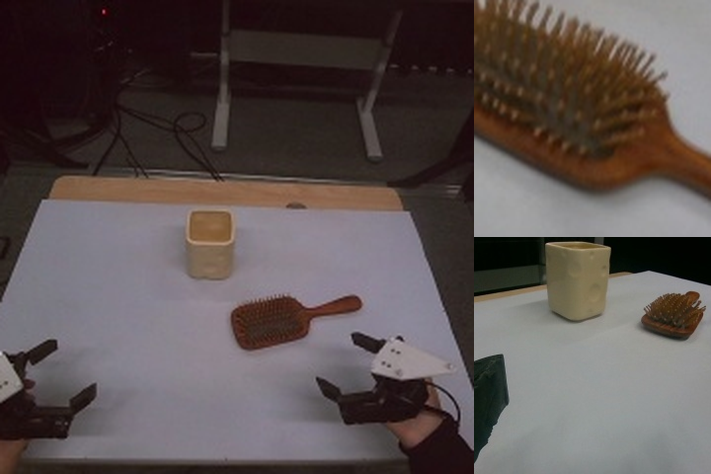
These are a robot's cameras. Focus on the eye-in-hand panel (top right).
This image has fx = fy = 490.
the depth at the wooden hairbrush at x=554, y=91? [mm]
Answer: Somewhere near 229 mm.
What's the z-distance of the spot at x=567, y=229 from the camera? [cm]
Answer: Roughly 21.1 cm.
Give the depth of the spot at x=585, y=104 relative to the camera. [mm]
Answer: The camera is 228 mm from the spot at x=585, y=104.
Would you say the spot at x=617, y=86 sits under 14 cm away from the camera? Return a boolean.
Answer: false
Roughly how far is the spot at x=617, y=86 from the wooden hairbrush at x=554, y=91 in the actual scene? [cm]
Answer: My estimate is 3.1 cm.
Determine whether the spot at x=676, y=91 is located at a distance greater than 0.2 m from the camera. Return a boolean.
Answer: true
